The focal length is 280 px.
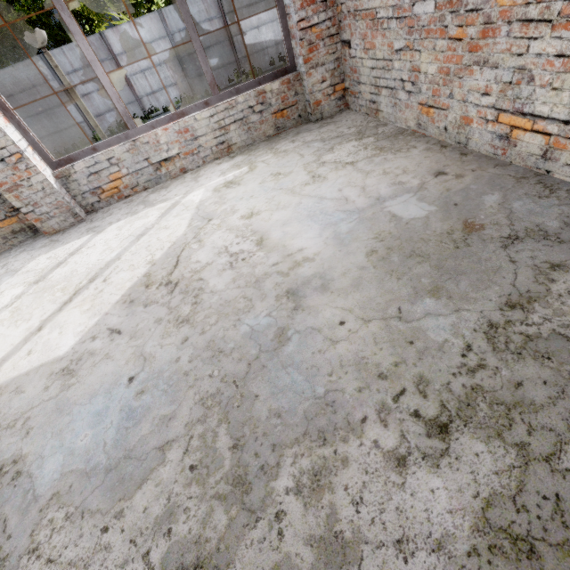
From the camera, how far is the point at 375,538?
3.75ft

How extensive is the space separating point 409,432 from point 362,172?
266cm

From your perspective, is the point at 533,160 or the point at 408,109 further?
the point at 408,109

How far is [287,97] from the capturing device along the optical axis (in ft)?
14.6

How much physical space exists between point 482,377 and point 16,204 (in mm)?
5544

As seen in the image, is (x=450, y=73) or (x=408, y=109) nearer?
(x=450, y=73)

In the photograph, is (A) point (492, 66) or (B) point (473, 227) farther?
(A) point (492, 66)

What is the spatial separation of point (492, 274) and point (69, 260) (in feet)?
14.4

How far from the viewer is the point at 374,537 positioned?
1.15 m

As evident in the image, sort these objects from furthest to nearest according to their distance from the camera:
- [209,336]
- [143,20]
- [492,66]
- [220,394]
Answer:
[143,20] > [492,66] > [209,336] > [220,394]

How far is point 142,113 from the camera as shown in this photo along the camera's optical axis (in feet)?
51.5

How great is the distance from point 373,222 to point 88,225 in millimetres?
4048

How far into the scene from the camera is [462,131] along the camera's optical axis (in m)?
2.89

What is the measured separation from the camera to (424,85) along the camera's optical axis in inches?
121

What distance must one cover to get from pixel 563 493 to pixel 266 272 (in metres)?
2.03

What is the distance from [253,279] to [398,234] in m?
1.25

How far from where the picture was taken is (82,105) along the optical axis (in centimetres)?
500

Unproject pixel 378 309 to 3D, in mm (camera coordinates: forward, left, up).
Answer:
(1879, -614, -161)

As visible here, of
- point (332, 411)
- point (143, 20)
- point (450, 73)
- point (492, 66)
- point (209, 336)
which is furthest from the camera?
point (143, 20)

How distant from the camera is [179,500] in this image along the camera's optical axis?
142 centimetres

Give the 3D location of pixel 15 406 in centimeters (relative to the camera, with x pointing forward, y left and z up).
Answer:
(214, 202, -91)

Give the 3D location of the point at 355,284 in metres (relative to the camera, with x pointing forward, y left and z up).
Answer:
(2.07, -0.52, 0.00)

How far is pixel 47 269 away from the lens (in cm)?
357
